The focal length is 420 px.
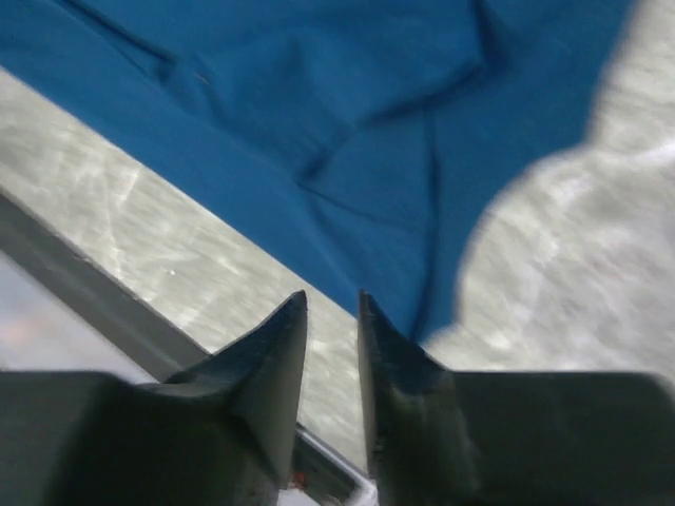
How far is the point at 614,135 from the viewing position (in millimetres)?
184

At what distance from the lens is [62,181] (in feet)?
1.399

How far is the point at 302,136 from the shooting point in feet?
0.849

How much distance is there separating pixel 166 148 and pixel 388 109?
7.59 inches

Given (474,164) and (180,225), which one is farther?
(180,225)

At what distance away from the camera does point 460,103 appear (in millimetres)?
206

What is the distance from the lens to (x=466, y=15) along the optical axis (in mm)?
189

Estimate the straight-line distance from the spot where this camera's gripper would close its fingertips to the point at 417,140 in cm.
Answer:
11.6

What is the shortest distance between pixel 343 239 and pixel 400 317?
6.6 centimetres

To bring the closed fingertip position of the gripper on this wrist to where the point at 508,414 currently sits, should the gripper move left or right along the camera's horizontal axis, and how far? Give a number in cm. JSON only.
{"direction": "right", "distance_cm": 1.8}

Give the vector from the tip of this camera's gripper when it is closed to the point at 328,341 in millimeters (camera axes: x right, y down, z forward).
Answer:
(-9, 55, 187)

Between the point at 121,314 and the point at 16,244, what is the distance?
0.193 m

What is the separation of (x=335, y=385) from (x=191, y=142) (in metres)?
0.229

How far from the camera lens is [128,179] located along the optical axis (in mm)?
370

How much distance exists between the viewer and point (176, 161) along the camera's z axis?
1.065ft

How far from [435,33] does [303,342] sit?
0.522 ft

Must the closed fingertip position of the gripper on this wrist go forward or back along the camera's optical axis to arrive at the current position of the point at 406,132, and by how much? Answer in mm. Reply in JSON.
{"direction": "forward", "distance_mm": 75}

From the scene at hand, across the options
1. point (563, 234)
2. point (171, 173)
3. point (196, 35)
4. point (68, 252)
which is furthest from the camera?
point (68, 252)

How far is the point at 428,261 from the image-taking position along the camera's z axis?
254 mm

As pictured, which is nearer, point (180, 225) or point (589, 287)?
point (589, 287)

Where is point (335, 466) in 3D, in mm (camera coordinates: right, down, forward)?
(-10, 215, 410)

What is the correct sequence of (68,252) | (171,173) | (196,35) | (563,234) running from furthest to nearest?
(68,252) > (171,173) > (196,35) > (563,234)

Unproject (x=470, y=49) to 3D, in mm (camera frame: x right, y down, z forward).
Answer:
(59, -95, 194)

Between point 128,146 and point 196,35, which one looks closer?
point 196,35

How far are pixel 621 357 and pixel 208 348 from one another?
0.363 m

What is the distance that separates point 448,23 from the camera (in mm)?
194

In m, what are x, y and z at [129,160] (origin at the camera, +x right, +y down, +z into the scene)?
(-0.189, -0.079, 0.359)
